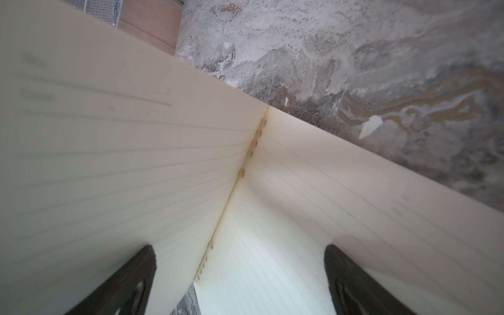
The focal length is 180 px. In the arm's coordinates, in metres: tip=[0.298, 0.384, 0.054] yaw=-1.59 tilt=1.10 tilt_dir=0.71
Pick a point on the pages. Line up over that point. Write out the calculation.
Pages: at (272, 218)
Spot straight below the gripper: (287, 247)
Error right in the picture ≈ -0.010 m
Error up in the picture ≈ 0.017 m
Picture right, in the arm's axes = (cos(yaw), sin(yaw)) = (cos(-1.59), sin(-1.59)) = (-0.019, -1.000)
Picture up, in the arm's axes = (-sin(yaw), cos(yaw)) = (1.000, -0.019)
Move = error right × picture right + error up × picture up = -0.010 × (-0.019, -1.000) + 0.017 × (1.000, -0.019) = (0.017, 0.010) m
Goal = tip + move = (0.298, 0.384) + (0.017, 0.010) = (0.315, 0.394) m
Length of the move = √(0.017² + 0.010²) = 0.01972 m
Lined up already (within 0.02 m)? 0.01972 < 0.02, so yes
